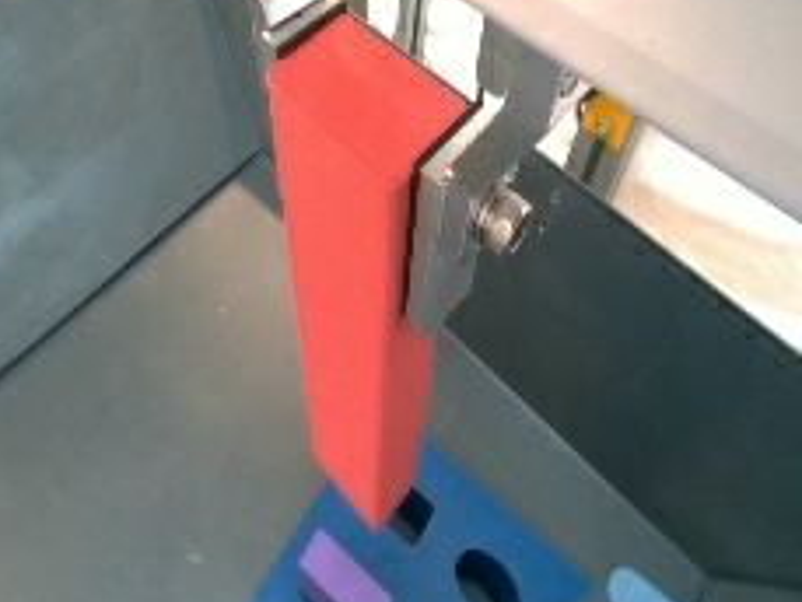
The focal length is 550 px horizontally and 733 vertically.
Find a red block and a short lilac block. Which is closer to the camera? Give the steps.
Red block: pixel (351, 117), depth: about 11.4 cm
Short lilac block: pixel (337, 582), depth: about 31.1 cm
Compare the depths: 11.4 < 31.1
Answer: red block
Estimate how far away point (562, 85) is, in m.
0.091
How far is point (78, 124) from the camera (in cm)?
50.4
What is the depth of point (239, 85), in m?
0.584
